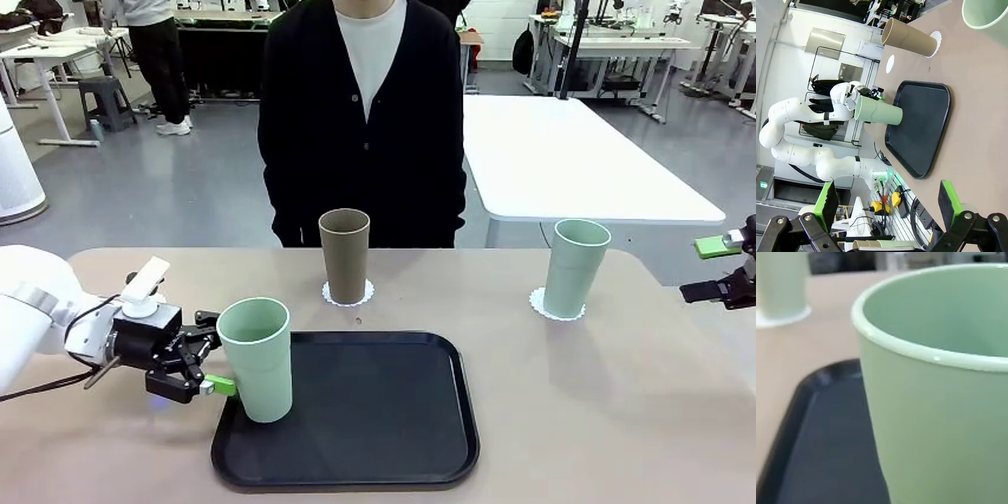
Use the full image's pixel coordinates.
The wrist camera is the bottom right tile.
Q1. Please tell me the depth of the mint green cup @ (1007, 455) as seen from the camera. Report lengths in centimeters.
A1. 9 cm, roughly.

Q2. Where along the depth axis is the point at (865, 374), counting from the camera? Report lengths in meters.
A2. It's about 0.11 m away.

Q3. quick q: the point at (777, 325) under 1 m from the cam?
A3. Yes.

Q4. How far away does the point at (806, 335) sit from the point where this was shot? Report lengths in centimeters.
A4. It's about 55 cm away.

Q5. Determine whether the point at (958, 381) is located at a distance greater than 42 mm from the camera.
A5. Yes.

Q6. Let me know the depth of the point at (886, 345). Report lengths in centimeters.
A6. 9 cm.

